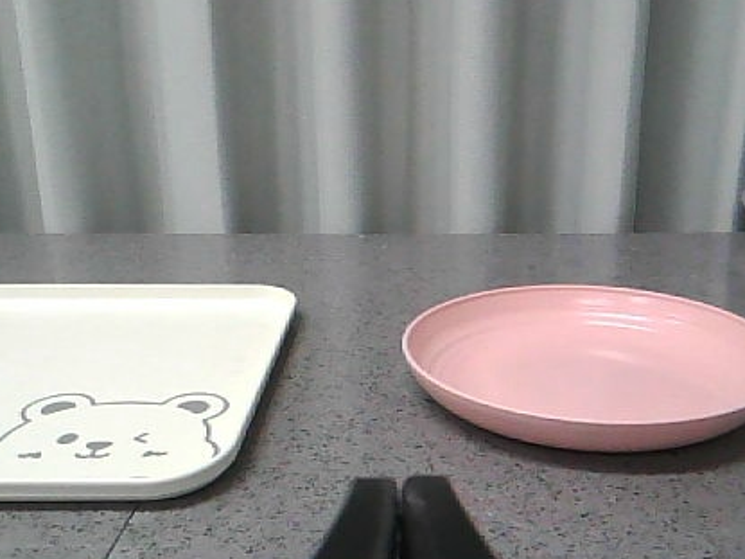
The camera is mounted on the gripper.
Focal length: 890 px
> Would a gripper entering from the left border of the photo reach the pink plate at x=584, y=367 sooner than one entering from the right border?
no
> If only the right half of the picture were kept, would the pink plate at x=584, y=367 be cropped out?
no
